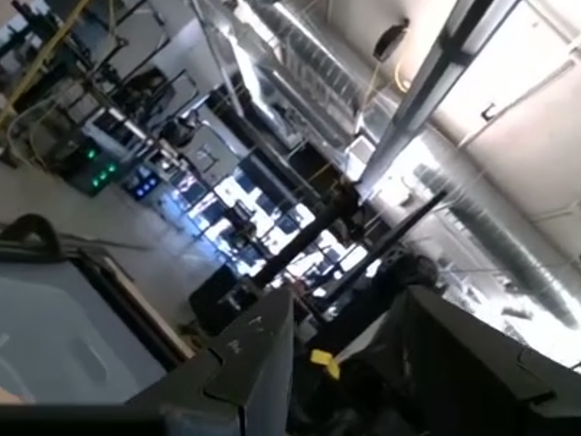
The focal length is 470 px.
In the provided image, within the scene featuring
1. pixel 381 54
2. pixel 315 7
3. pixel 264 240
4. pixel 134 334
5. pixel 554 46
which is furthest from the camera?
pixel 264 240

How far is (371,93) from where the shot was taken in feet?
14.101

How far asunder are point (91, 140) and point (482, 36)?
3760 mm

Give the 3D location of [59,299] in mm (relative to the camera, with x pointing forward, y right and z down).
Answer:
(445, -219, 78)

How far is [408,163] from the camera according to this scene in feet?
14.478

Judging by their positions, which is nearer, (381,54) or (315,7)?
(381,54)

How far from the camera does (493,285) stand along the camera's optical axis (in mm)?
4506

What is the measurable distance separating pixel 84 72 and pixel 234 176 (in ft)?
5.923

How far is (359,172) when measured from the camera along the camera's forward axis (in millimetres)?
5130

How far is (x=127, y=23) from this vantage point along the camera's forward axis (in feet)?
16.116

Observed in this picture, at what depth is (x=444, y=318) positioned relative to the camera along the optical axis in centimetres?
8.4

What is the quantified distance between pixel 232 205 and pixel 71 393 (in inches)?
189.26

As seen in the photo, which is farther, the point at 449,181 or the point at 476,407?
the point at 449,181

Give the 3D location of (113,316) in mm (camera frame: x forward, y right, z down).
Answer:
(717, -272, 152)

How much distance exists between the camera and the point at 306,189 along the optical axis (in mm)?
5183

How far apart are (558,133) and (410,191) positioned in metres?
1.831

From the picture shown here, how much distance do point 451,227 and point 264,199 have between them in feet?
6.595

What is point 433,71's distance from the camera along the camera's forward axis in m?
2.602

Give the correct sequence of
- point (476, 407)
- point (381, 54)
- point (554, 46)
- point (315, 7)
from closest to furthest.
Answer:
point (476, 407)
point (554, 46)
point (381, 54)
point (315, 7)

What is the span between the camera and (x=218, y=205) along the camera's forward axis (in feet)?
17.168

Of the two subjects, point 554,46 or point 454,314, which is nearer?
point 454,314

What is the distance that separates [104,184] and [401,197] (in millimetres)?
3097

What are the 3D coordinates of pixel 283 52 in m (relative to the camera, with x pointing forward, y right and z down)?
(5.049, -0.075, -1.766)
